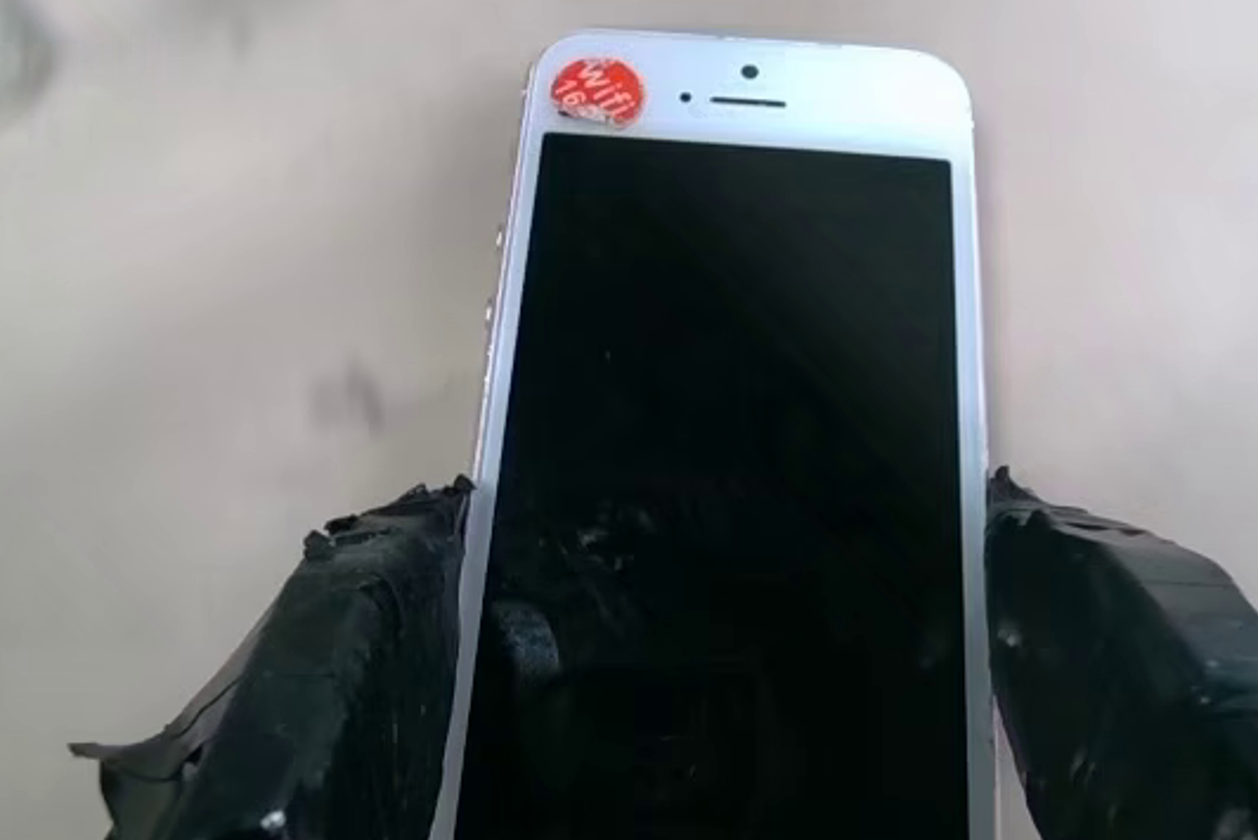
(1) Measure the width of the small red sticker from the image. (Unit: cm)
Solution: 1 cm.
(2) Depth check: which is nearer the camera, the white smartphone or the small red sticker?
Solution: The white smartphone.
